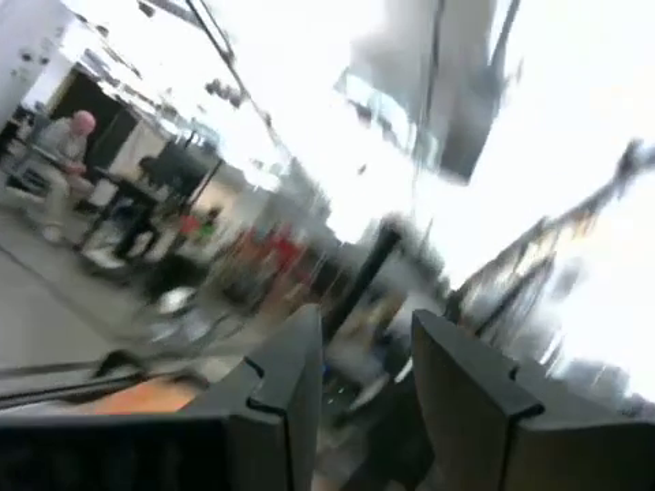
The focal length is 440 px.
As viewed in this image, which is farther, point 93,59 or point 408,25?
point 93,59

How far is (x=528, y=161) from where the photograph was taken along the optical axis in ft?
11.29

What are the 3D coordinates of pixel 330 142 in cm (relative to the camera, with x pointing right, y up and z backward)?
(3.1, 92.0, -396.2)

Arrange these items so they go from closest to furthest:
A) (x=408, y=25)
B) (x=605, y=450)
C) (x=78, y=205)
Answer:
(x=605, y=450), (x=408, y=25), (x=78, y=205)

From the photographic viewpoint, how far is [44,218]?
357.9 cm

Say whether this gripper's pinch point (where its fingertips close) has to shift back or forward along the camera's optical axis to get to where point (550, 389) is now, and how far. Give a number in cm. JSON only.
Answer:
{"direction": "back", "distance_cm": 4.2}

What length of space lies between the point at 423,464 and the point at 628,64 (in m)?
2.79

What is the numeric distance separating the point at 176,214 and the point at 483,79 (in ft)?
8.90

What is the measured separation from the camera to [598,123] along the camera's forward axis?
289.5 centimetres

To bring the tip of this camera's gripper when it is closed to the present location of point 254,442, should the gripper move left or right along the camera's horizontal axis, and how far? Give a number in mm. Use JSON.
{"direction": "left", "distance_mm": 19}

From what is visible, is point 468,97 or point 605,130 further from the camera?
point 468,97

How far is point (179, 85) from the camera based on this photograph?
12.921ft

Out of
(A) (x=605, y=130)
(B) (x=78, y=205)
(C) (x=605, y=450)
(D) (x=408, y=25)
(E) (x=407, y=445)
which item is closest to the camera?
(C) (x=605, y=450)

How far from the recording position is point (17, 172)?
354.8cm

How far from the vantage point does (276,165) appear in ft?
13.06

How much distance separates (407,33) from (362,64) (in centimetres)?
46.5

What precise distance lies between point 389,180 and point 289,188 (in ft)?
2.92

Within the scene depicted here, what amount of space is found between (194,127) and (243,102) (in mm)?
492

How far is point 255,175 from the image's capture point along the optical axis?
397.1cm

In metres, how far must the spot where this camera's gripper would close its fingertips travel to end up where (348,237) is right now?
3.83

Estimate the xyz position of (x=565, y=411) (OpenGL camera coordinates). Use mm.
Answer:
(33, -23, -60)

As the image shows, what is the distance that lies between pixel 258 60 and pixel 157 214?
5.269ft

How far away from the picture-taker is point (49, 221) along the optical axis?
11.757 feet

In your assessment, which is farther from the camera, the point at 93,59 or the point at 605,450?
the point at 93,59

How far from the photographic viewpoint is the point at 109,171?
3.80 meters

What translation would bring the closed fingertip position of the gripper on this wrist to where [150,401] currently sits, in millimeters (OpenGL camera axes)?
(-203, -150, -368)

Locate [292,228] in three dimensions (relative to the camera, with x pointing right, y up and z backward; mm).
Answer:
(-308, 151, -3943)
